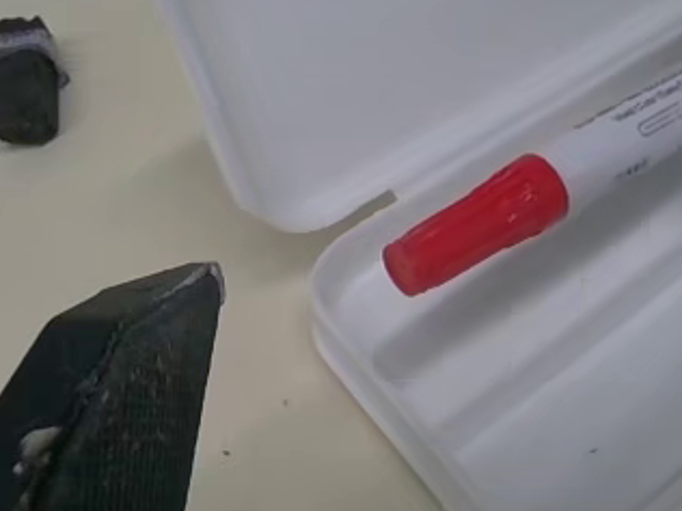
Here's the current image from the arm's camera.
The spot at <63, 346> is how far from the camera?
0.079 m
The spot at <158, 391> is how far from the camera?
0.085 m
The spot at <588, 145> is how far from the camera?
0.158 m
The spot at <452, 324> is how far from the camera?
0.190 m
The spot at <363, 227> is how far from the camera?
0.204 m
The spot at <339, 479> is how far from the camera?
0.175 m
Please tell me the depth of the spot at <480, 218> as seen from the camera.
0.154 m
